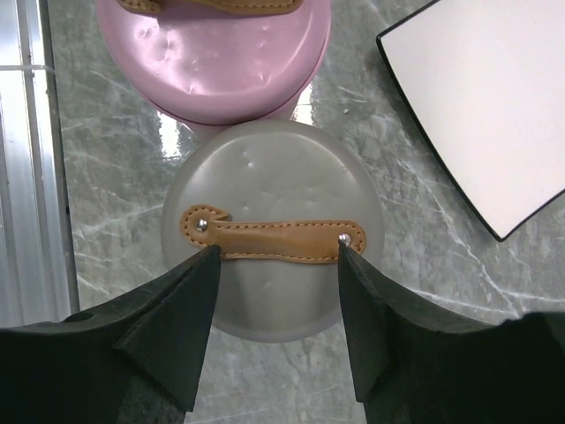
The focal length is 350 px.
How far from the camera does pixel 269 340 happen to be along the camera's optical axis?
0.16 meters

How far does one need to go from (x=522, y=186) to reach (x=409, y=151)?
0.359ft

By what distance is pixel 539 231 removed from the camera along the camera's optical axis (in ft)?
1.12

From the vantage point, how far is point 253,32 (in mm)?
150

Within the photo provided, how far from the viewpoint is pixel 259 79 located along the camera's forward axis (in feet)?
0.49

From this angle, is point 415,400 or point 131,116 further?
point 131,116

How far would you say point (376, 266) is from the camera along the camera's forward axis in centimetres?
16.3

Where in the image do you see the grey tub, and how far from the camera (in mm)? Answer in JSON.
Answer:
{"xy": [274, 177], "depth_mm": 156}

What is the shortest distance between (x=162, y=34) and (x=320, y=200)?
99 mm

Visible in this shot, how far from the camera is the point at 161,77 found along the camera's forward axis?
150 millimetres

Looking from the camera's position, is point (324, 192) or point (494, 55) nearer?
point (324, 192)

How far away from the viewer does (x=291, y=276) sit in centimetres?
15.6

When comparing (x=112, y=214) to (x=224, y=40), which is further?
(x=112, y=214)

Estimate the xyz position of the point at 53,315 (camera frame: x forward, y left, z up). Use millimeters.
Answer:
(307, 211, -94)

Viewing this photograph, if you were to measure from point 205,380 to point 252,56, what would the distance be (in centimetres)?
29.0

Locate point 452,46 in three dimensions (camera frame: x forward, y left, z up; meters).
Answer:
(0.310, -0.147, 0.147)

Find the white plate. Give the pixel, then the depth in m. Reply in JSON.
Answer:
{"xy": [477, 97], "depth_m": 0.316}

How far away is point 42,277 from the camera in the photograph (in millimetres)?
305

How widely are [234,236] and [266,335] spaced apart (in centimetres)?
4.8
